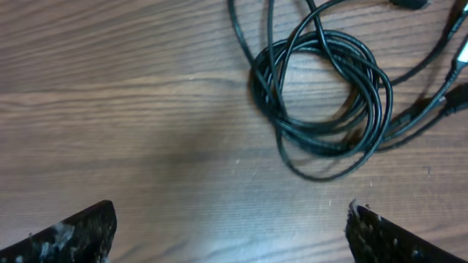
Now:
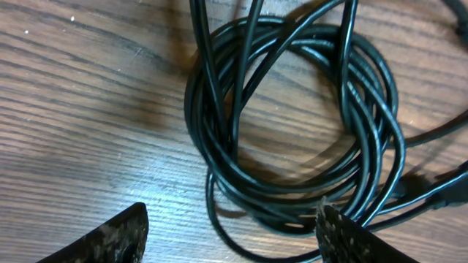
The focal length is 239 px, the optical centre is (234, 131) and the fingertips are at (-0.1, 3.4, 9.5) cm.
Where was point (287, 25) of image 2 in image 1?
[289, 41]
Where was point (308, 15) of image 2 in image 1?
[296, 32]
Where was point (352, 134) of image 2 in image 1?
[354, 85]
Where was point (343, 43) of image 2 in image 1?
[321, 37]
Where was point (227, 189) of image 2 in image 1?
[285, 130]
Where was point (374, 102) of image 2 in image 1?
[359, 62]
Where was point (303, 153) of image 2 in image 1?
[331, 108]
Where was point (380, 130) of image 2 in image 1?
[370, 76]
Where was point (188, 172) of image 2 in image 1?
[265, 140]
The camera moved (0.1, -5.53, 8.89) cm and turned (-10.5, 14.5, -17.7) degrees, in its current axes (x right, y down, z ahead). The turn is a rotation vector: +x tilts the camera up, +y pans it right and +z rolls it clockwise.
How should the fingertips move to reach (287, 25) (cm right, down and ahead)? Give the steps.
Match in image 1: (289, 41)
Lens distortion: small, but the point shifts too little to triangulate reliably
Estimated depth ~ 10.6 cm
Right of the camera = (x - centre x) * depth / focal length = (287 - 234) * 10.6 / 239 = 2.4 cm
Down from the camera = (y - centre y) * depth / focal length = (25 - 131) * 10.6 / 239 = -4.7 cm
Offset = (right, down, depth) - fingertips = (2.4, -4.7, 10.6) - (-0.1, 3.4, 9.5) = (2.5, -8.1, 1.1) cm
Would closing now pinch that exact spot? no
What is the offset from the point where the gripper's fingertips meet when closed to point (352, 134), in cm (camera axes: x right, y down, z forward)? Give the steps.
Match in image 1: (354, 85)
Lens distortion: small
Without the rotation = (354, 85) rotated by (10.5, -14.5, 17.7) degrees = (303, 73)
Parallax in y = 73 - 134 = -61 px
Pixels from centre = 73 - 131 = -58 px
Depth = (focal length * move down - pixels from centre * move ahead) / parallax = (239 * (-5.53) - (-58) * 8.89) / (-61) = (-1321.67 - (-515.62)) / (-61) = -806.05 / (-61) = 13.2 cm
Right of the camera = (x - centre x) * depth / focal length = (352 - 234) * 13.2 / 239 = 6.5 cm
Down from the camera = (y - centre y) * depth / focal length = (134 - 131) * 13.2 / 239 = 0.2 cm
Offset = (right, down, depth) - fingertips = (6.5, 0.2, 13.2) - (-0.1, 3.4, 9.5) = (6.6, -3.2, 3.7) cm
Would closing now pinch that exact spot? no
